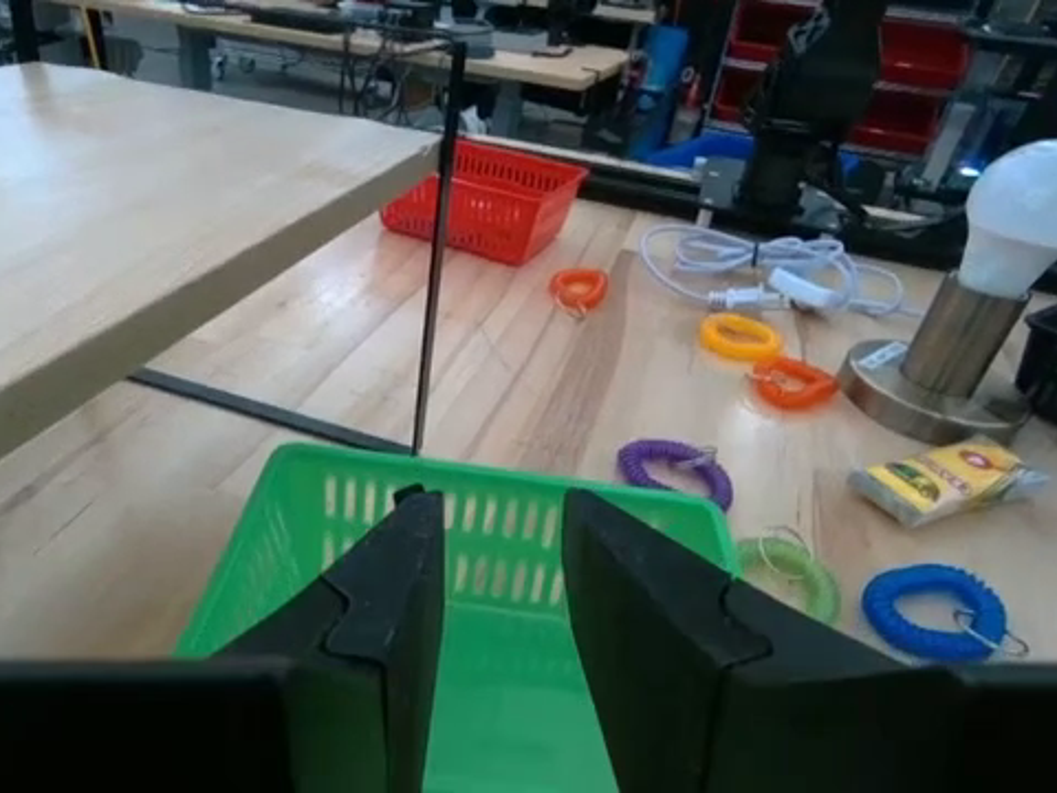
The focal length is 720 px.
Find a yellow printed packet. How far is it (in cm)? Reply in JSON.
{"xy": [972, 474], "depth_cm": 33.9}
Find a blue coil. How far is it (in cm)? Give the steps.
Location: (923, 580)
Edges: (866, 612), (1005, 612)
Size in pixels = 1005 - 866 = 139 px
True size ~ 5.7 cm
Distance = focal length * true size / size in pixels = 720 * 5.7 / 139 = 29.5 cm
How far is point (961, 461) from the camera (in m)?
0.35
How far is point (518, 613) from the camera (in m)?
0.27
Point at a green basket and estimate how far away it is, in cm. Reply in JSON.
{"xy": [516, 736], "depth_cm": 23.0}
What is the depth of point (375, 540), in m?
0.09
